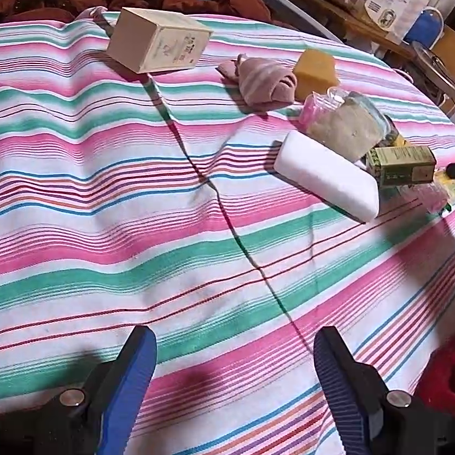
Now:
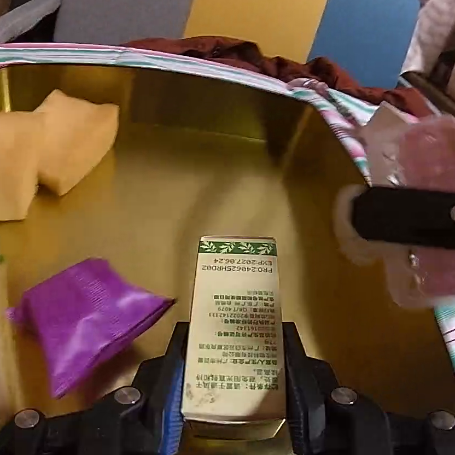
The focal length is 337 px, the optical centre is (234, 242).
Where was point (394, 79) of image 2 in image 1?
out of view
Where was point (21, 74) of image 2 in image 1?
out of view
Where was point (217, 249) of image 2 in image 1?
out of view
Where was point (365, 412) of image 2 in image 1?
on the gripper
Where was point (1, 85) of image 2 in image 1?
out of view
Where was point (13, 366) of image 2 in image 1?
out of view
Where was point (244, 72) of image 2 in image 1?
[4, 27]
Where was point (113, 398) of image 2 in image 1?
on the gripper
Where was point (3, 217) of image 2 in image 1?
out of view
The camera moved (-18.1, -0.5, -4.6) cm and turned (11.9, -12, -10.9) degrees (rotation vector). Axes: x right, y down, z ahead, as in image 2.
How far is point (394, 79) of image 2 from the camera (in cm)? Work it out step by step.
In image 1: out of view, so can't triangulate
Estimated depth ≈ 100.2 cm
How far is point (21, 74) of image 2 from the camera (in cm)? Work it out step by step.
In image 1: out of view, so can't triangulate
Estimated depth ≈ 20.7 cm
